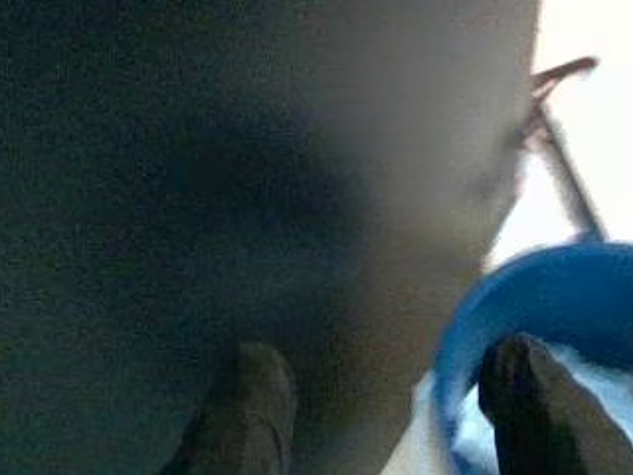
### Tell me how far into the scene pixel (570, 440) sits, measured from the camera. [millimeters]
About 79 millimeters

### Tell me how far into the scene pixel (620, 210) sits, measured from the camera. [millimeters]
About 975 millimeters

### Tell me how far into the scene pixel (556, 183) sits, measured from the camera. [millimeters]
About 1025 millimeters

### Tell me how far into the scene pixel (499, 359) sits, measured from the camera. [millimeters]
About 98 millimeters

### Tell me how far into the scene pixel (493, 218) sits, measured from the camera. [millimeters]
About 892 millimeters

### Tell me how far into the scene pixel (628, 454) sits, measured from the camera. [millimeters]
About 81 millimeters

